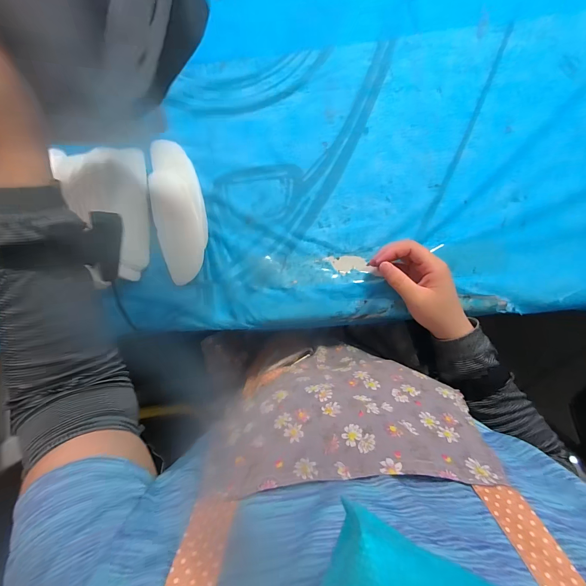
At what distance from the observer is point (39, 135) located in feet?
0.870

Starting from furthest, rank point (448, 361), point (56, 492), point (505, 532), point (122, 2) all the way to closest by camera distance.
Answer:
point (448, 361) > point (122, 2) > point (56, 492) > point (505, 532)

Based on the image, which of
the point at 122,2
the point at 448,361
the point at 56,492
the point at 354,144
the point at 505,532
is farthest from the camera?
the point at 354,144

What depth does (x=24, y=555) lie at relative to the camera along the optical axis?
21.1 centimetres

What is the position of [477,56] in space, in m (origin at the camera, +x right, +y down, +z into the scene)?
(0.266, -0.342, 0.452)

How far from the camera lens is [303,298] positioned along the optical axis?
44.0 cm

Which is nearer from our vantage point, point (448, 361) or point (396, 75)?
point (448, 361)

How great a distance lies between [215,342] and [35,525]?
0.436 m

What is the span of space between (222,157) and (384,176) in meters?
0.242

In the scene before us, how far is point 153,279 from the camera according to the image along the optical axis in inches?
18.08

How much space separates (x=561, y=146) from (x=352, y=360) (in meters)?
0.414

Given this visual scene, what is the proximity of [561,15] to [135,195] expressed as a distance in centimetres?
66.2

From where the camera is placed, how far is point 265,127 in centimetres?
47.2

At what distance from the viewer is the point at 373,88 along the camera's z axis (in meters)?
0.465

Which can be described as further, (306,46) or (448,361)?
(306,46)

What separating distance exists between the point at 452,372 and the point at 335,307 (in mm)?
168

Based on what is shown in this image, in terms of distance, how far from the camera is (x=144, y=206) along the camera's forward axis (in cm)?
46.9

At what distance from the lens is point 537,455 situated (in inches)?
10.80

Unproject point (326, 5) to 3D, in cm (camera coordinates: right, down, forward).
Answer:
(5.1, -43.4, 47.3)

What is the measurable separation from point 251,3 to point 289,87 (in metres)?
0.140

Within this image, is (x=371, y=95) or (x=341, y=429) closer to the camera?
(x=341, y=429)

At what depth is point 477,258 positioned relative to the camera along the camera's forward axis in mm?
429

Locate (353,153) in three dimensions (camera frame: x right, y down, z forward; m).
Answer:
(0.088, -0.203, 0.456)
